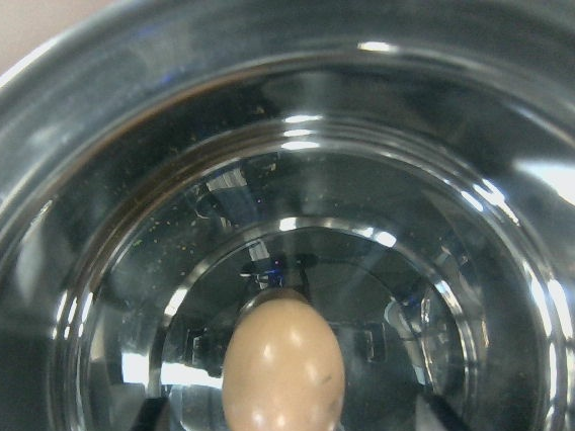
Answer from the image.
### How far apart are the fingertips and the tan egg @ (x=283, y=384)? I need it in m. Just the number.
0.020

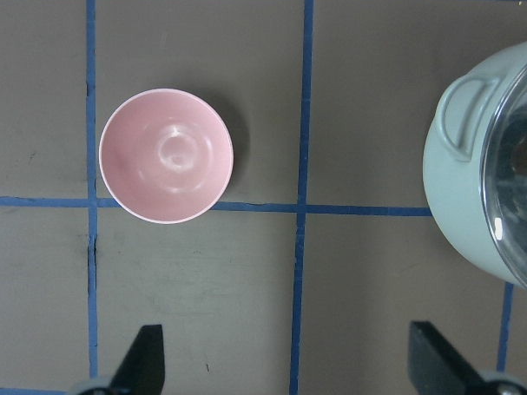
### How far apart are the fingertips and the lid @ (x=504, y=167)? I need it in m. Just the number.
0.351

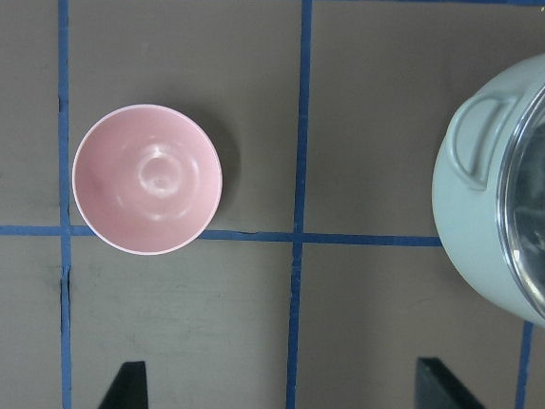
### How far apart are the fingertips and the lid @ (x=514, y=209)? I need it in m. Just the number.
0.249

